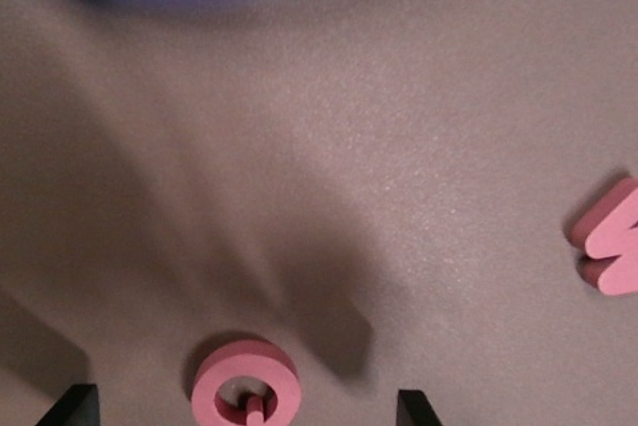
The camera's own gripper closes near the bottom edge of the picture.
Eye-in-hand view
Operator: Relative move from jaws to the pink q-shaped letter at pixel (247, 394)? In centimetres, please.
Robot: left 0.0cm, up 1.0cm, back 0.7cm
